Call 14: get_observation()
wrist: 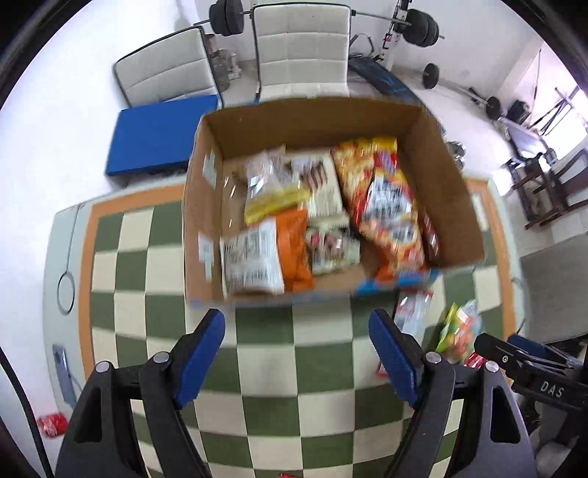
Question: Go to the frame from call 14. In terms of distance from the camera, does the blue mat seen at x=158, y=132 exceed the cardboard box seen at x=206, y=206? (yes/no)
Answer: yes

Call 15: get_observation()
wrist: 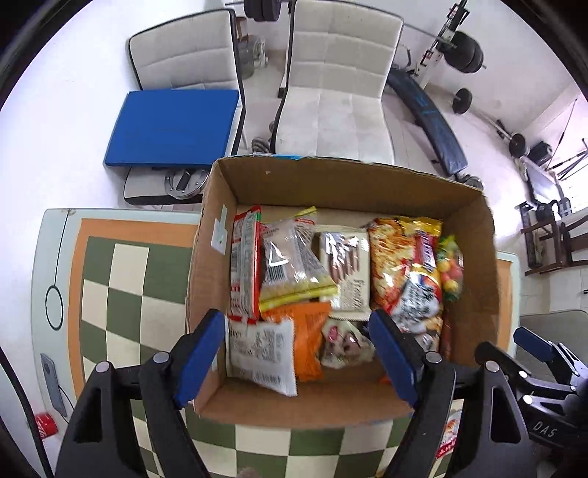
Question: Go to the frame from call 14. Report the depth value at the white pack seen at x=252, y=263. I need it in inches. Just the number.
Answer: 10

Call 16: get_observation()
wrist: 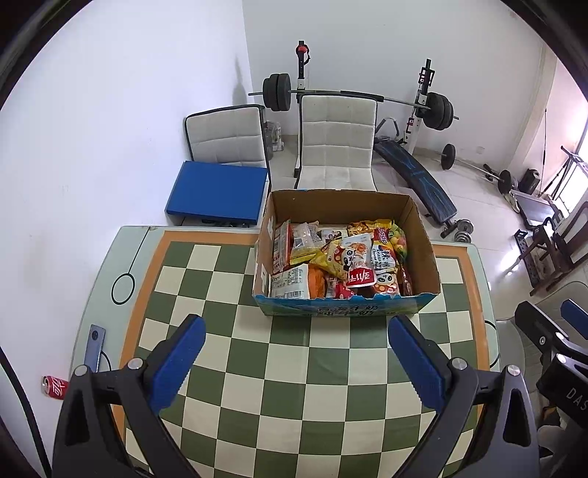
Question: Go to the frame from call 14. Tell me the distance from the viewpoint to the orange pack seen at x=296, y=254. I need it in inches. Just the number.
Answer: 11

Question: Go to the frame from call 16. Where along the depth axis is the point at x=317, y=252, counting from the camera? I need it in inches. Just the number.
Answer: 18

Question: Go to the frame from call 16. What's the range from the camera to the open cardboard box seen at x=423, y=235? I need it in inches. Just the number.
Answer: 16

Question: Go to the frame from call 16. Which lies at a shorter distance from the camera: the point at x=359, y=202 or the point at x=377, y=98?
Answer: point at x=359, y=202

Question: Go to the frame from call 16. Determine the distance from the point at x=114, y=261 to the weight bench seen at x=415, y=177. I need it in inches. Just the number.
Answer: 73

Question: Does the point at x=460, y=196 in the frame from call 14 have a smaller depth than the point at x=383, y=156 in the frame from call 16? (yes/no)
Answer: yes

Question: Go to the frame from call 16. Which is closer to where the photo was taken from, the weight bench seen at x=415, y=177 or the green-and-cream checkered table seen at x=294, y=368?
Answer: green-and-cream checkered table

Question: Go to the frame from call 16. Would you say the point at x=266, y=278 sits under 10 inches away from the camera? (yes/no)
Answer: no

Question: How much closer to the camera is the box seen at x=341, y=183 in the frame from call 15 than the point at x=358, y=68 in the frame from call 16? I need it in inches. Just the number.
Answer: 44

